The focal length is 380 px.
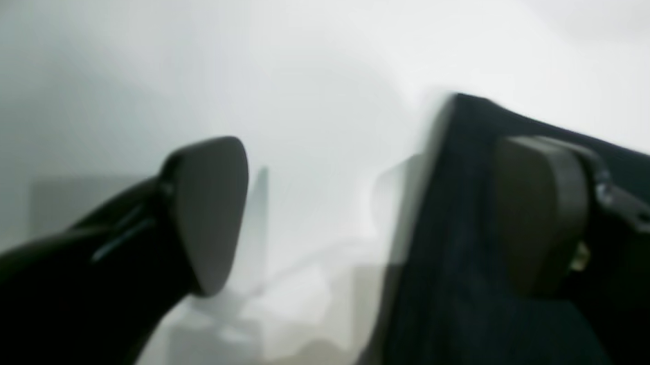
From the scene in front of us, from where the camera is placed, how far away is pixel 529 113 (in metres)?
0.149

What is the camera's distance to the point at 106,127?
0.158 metres

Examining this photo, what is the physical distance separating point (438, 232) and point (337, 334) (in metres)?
0.059

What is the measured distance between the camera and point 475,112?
14.5 cm

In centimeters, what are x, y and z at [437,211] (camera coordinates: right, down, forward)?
(4.5, 1.1, 14.5)

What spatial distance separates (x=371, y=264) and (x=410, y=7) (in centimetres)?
10.9

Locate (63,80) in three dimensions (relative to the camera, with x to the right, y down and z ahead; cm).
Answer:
(-10.1, -4.0, 15.8)

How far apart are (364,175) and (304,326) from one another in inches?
2.59

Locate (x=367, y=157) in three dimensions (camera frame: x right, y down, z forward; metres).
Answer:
(0.018, -0.011, 0.156)

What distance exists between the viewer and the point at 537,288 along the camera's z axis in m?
0.074

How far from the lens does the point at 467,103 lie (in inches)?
5.71

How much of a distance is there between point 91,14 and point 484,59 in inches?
6.22

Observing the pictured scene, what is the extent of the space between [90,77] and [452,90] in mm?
144

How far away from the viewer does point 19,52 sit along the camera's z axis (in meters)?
0.158

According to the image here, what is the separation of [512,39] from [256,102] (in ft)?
0.363

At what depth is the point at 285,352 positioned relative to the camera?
0.157 metres

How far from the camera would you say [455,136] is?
5.70 inches

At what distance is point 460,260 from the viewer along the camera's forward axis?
5.65 inches
